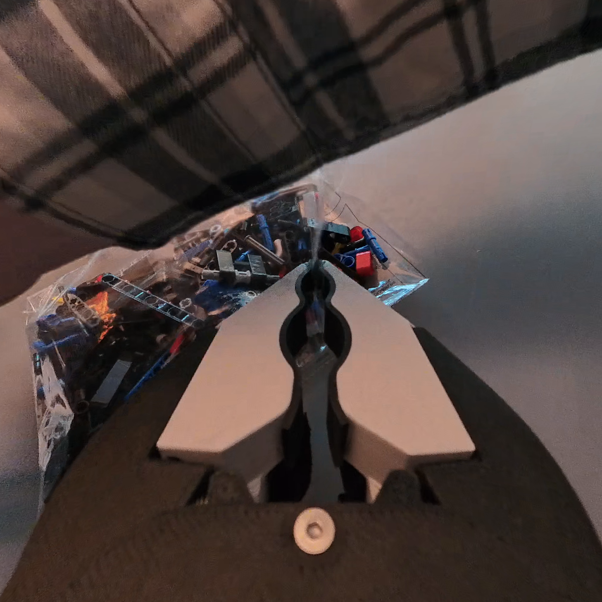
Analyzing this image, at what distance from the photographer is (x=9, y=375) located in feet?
0.750

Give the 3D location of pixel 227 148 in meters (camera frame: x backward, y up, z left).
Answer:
(-0.080, 0.036, 0.017)

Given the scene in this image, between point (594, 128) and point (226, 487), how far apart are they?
26.8 centimetres

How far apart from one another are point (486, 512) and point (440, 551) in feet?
0.043

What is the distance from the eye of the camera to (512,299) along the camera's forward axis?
0.518 feet

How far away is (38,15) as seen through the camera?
2.39 inches

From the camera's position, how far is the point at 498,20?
2.78 inches

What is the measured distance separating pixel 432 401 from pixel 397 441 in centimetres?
1.4

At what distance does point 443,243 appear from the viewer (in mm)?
183

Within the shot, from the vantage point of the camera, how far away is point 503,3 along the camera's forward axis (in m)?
0.068

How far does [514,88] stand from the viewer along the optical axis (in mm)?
225

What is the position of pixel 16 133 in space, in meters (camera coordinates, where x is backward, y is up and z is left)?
(-0.068, 0.033, 0.055)

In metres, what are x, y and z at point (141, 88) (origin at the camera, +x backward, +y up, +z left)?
(-0.067, 0.042, 0.031)

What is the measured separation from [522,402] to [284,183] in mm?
132

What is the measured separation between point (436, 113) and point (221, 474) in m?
0.108

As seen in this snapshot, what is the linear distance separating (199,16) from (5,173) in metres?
0.050

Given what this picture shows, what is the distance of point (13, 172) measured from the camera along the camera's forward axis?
0.072m

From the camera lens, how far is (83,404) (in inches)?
6.65
